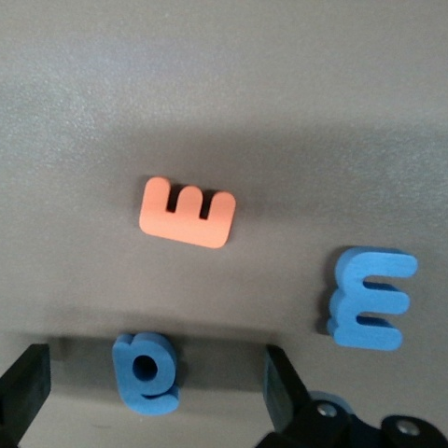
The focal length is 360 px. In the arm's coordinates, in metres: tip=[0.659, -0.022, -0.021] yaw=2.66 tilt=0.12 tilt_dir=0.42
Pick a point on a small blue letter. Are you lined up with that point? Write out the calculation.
Small blue letter: at (147, 371)
Going straight down, the gripper lands at: (156, 364)
Gap right in the picture ≈ -0.001 m
Gap up in the picture ≈ 0.007 m
Picture right, in the arm's axes = (cos(yaw), sin(yaw)) = (cos(2.66), sin(2.66)) = (-0.886, 0.463)
Picture up, in the arm's axes = (-sin(yaw), cos(yaw)) = (-0.463, -0.886)
Move = gap right · picture right + gap up · picture up = -0.001 · (-0.886, 0.463) + 0.007 · (-0.463, -0.886) = (-0.002, -0.007) m
Target = tip + move = (0.659, -0.022) + (-0.002, -0.007) = (0.657, -0.029) m
Length of the move = √((-0.002)² + (-0.007)²) = 0.007 m
Lined up (within 0.02 m)? 0.007 < 0.02, so yes
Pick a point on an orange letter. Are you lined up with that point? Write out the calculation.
Orange letter: at (188, 214)
Going straight down, the gripper lands at: (156, 364)
Gap right in the picture ≈ 0.017 m
Gap up in the picture ≈ 0.073 m
Picture right, in the arm's axes = (cos(yaw), sin(yaw)) = (cos(2.66), sin(2.66)) = (-0.886, 0.463)
Picture up, in the arm's axes = (-sin(yaw), cos(yaw)) = (-0.463, -0.886)
Move = gap right · picture right + gap up · picture up = 0.017 · (-0.886, 0.463) + 0.073 · (-0.463, -0.886) = (-0.049, -0.057) m
Target = tip + move = (0.659, -0.022) + (-0.049, -0.057) = (0.610, -0.079) m
Length of the move = √((-0.049)² + (-0.057)²) = 0.075 m
Lined up (within 0.02 m)? 0.075 ≥ 0.02, so no
